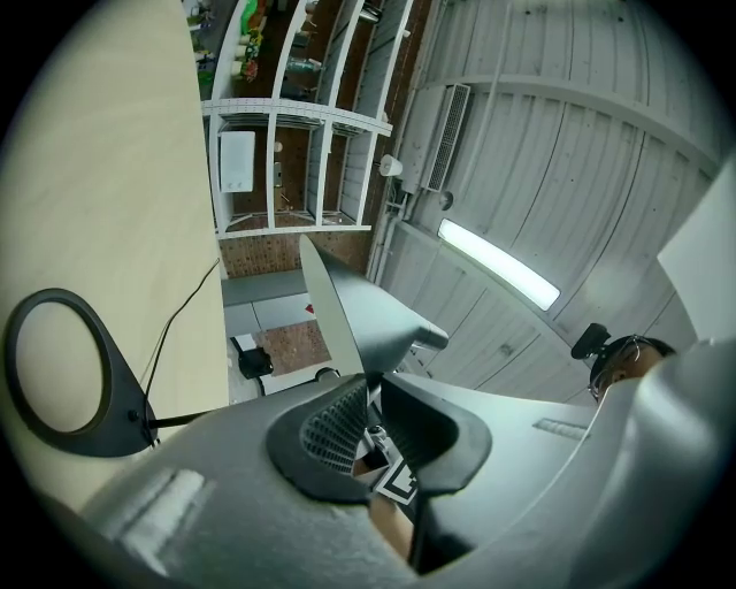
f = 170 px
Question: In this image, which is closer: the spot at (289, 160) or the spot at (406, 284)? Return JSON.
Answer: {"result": "spot at (289, 160)"}

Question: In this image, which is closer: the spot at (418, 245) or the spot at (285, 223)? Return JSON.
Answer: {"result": "spot at (285, 223)"}

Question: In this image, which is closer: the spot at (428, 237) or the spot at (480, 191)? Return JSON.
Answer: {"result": "spot at (480, 191)"}

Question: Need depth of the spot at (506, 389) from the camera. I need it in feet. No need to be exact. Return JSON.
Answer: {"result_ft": 5}

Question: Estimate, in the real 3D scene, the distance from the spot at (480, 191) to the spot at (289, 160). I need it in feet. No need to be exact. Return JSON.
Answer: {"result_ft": 7}

